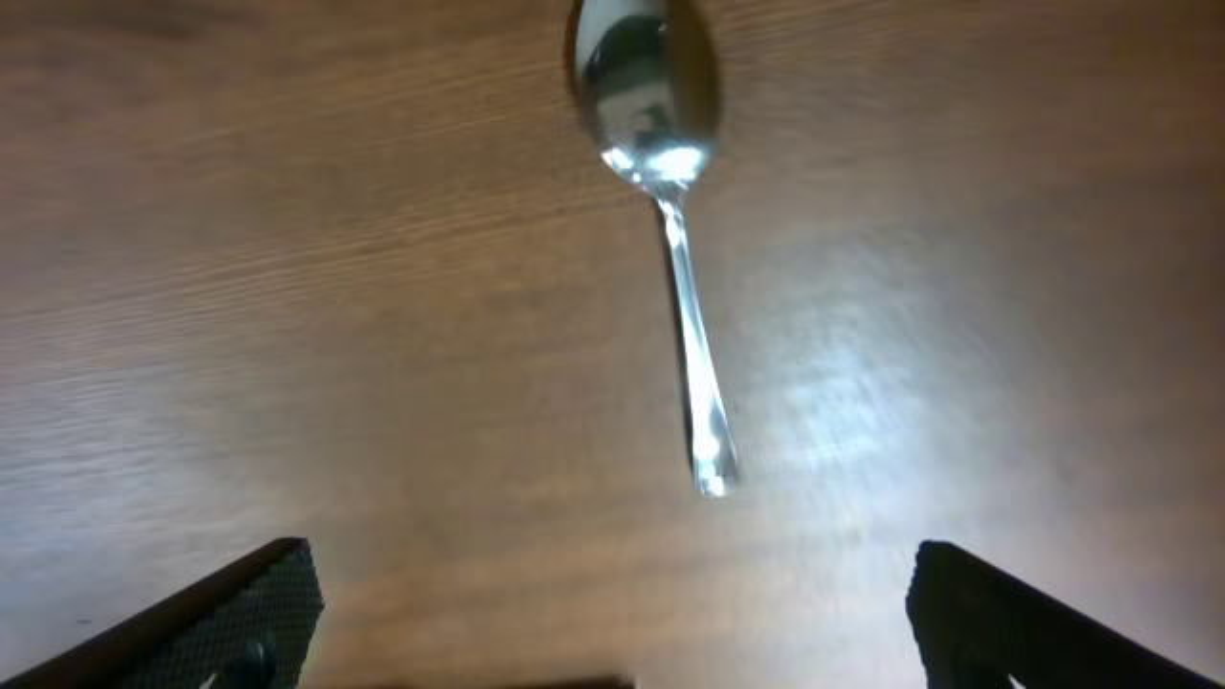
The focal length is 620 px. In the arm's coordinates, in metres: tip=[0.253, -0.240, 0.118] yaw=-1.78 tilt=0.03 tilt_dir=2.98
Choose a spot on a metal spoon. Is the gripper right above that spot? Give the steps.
Metal spoon: pixel (653, 119)
Going straight down, the gripper lands at: (608, 274)
Offset right in the image ≈ 0.013 m
Offset up in the image ≈ 0.051 m
Image right, in the arm's axes = (cos(yaw), sin(yaw)) = (cos(-1.78), sin(-1.78)) = (-0.208, -0.978)
Image up, in the arm's axes = (-sin(yaw), cos(yaw)) = (0.978, -0.208)
Move = offset right · image right + offset up · image up = 0.013 · (-0.208, -0.978) + 0.051 · (0.978, -0.208) = (0.047, -0.023) m
Target = tip + move = (0.253, -0.240) + (0.047, -0.023) = (0.300, -0.263) m
Distance to move = √(0.047² + (-0.023)²) = 0.052 m
Lined up (within 0.02 m)? 0.052 ≥ 0.02, so no
